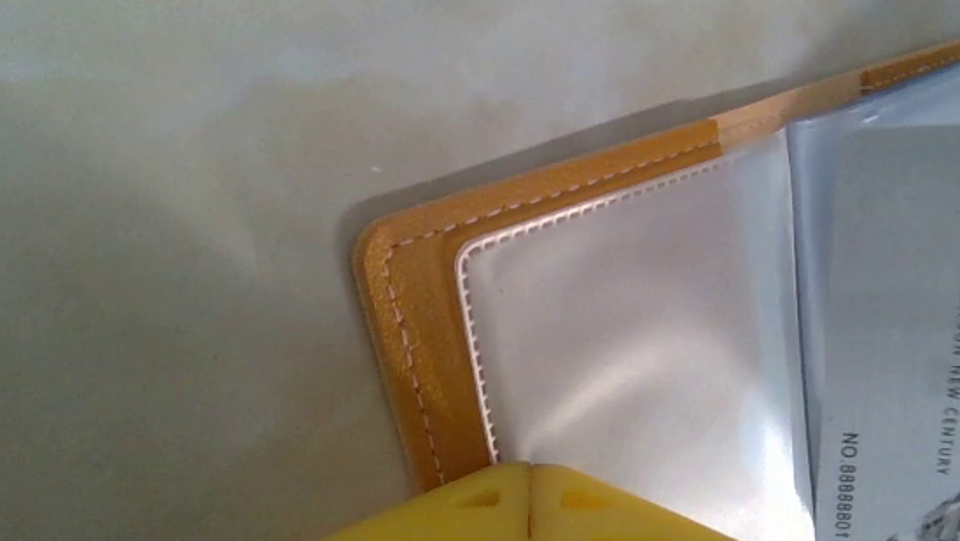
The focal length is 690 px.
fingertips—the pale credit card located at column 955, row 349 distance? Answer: about 76 mm
